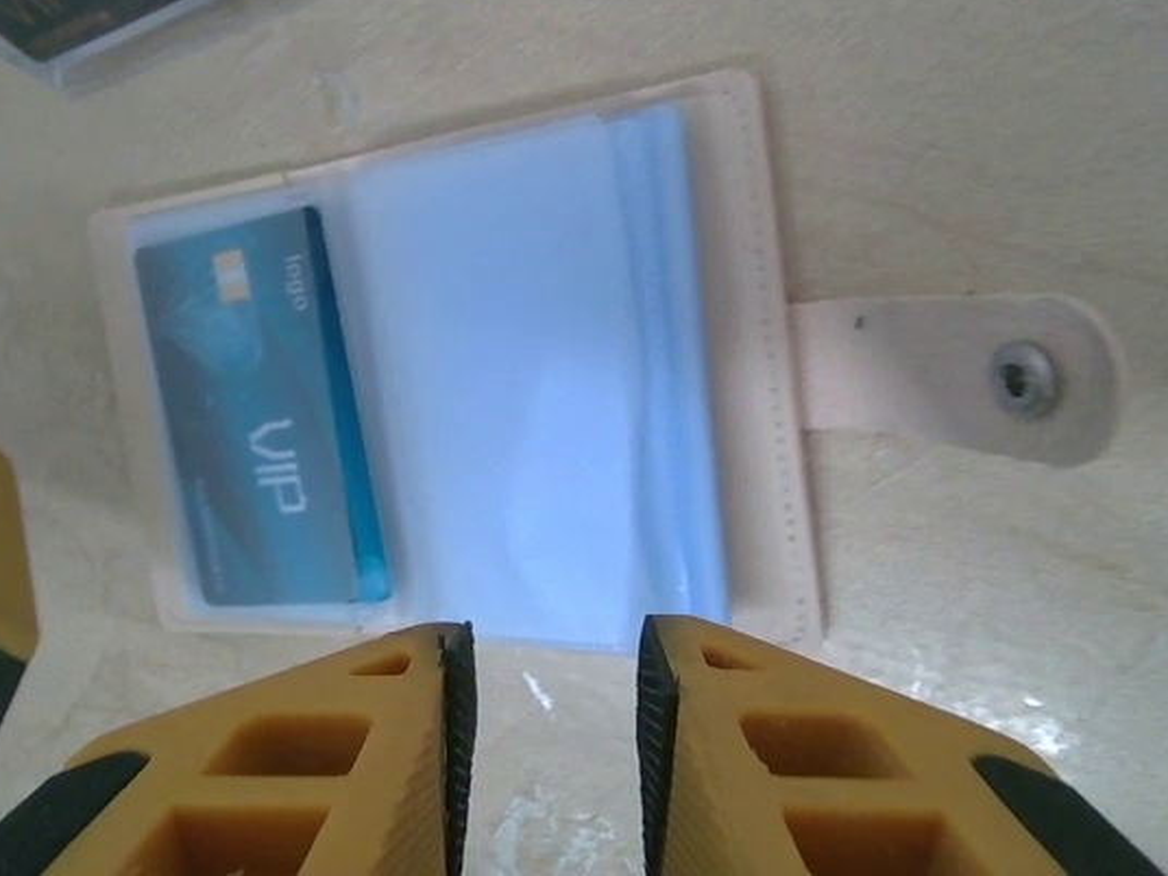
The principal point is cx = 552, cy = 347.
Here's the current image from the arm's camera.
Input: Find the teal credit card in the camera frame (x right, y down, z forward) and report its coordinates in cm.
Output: -6.5, 2.0, 19.3
